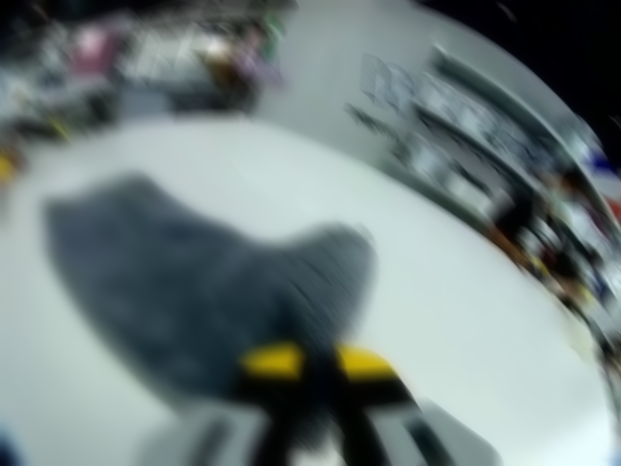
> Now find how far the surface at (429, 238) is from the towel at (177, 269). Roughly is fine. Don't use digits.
Twenty-one inches.
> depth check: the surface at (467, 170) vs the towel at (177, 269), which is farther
The surface at (467, 170).
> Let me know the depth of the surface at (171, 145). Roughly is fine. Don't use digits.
Nineteen inches.
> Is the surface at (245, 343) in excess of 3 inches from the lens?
Yes.
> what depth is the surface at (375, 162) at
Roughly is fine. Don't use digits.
Ninety-eight inches.
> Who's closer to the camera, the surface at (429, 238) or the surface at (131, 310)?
The surface at (131, 310).
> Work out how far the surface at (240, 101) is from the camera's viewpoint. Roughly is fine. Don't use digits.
Eighty-seven inches.
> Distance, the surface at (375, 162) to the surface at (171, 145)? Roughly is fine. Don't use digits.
Ninety-three inches.
